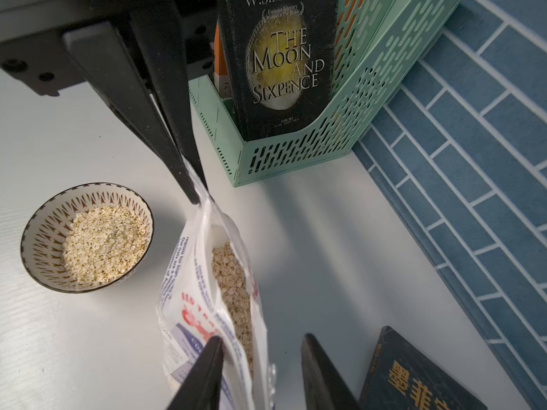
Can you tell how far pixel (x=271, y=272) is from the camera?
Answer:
328 millimeters
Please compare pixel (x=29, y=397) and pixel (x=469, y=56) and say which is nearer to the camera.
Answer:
pixel (x=29, y=397)
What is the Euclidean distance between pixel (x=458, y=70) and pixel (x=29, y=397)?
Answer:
625 millimeters
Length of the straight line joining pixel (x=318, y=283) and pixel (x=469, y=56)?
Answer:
363 millimeters
